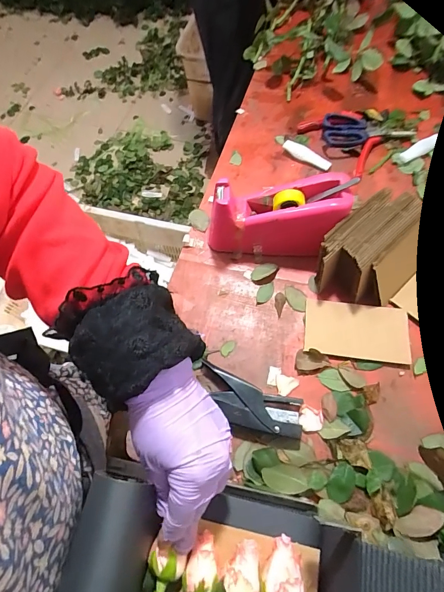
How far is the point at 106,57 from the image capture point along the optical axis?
7.300 feet

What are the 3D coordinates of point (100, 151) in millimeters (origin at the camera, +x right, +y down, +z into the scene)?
(-617, -733, 1760)

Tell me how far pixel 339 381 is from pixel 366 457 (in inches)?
3.68

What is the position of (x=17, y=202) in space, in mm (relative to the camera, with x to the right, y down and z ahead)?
(-151, -69, 257)

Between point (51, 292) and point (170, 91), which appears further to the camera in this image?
point (170, 91)

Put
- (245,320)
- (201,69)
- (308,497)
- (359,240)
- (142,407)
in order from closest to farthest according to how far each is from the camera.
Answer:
(142,407), (308,497), (359,240), (245,320), (201,69)

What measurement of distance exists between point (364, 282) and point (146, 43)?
2325 mm

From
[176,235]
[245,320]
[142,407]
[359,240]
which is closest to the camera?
[142,407]

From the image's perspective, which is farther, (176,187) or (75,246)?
(176,187)

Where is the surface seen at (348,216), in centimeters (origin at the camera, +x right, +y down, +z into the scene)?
(16.8, -10.6, 46.2)

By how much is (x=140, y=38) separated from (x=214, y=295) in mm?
2362

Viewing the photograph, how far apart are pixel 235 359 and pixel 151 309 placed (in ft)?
0.78

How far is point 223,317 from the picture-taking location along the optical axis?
504 millimetres

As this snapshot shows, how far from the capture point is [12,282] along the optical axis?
28.6 centimetres

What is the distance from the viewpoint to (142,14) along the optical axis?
2.20 meters

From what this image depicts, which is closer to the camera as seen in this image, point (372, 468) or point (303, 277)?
point (372, 468)

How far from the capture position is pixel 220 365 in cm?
47.0

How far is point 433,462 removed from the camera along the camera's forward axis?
1.207 ft

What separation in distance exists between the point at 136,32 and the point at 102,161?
3.705 ft

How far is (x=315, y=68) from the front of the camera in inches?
28.40

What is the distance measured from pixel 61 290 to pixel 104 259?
40 millimetres

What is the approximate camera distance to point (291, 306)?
505 mm

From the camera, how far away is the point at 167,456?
9.97 inches
